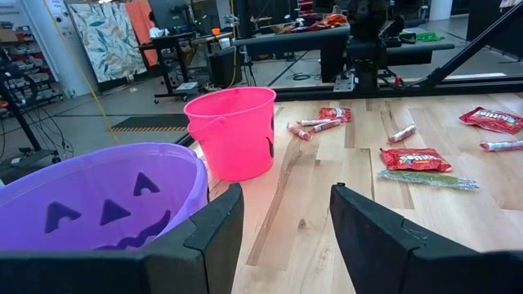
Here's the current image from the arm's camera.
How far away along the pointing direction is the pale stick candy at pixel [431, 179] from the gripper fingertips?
225 millimetres.
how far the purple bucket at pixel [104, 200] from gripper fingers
221 millimetres.
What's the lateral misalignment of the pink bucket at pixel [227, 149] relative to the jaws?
64 millimetres to the left.
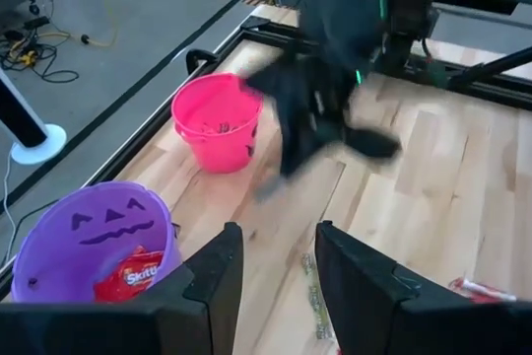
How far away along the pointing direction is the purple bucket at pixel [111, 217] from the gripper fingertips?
301 millimetres.
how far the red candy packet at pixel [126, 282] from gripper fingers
387 millimetres.
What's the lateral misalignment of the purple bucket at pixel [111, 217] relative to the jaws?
205 millimetres to the left.
